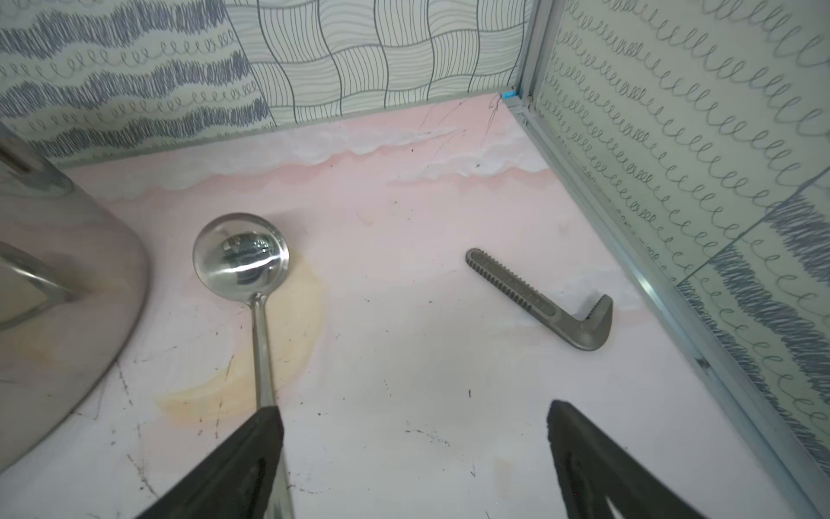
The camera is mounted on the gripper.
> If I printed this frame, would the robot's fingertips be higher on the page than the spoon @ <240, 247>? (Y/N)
N.
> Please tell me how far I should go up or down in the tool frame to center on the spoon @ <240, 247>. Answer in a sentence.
In the tool frame, the vertical correction needed to align with the spoon @ <240, 247> is 0.8 inches down.
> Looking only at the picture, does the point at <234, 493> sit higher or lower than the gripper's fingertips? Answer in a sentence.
The point at <234, 493> is lower in the picture.
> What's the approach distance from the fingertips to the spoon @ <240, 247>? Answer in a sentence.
Counting only the direction the gripper points, the spoon @ <240, 247> is ahead of the jaw tips by 6.5 inches.
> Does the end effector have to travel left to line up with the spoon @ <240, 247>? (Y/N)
Y
